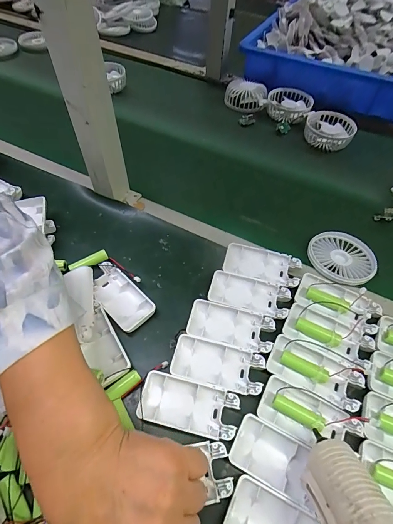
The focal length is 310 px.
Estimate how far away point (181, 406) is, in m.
0.298
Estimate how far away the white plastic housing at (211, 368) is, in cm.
32.6
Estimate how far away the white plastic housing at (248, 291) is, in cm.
37.7
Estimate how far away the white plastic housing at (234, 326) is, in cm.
35.1
